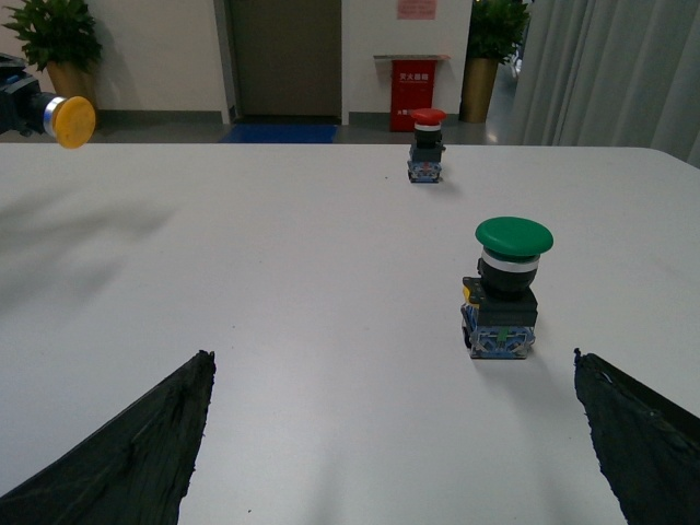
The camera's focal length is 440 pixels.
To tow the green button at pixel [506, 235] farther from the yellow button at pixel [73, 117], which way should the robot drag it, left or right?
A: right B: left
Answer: A
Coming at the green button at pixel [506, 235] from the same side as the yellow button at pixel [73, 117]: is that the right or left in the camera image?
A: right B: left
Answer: B
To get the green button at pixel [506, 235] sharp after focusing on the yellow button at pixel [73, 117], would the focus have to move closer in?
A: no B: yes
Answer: B
